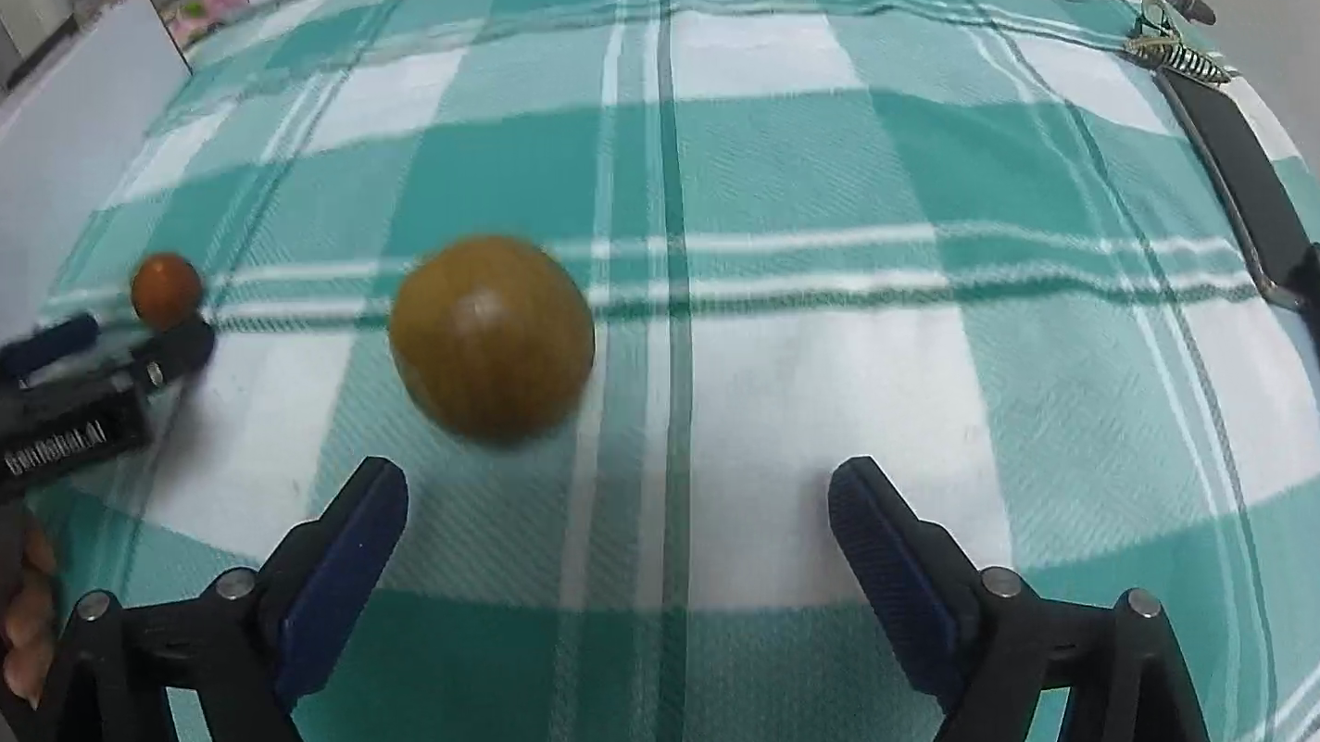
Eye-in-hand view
(1) Tell me how wide the brown fruit at (x=491, y=353) is. (in m)
Solution: 0.044 m
